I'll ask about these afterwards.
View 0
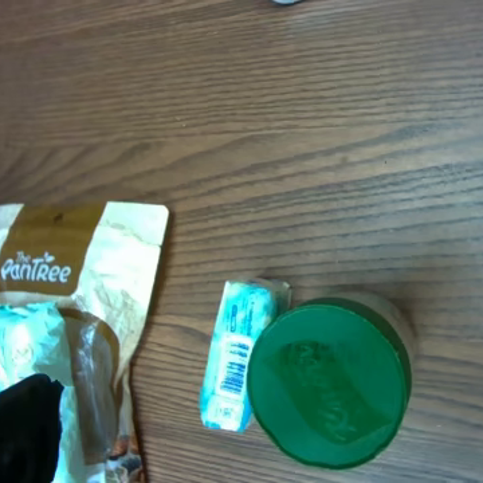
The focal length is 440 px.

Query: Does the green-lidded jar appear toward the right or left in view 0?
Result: right
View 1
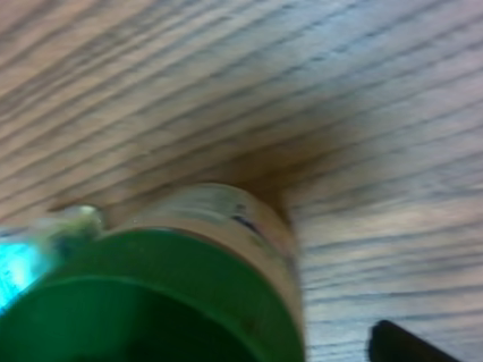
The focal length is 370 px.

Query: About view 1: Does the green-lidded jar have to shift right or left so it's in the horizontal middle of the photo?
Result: right
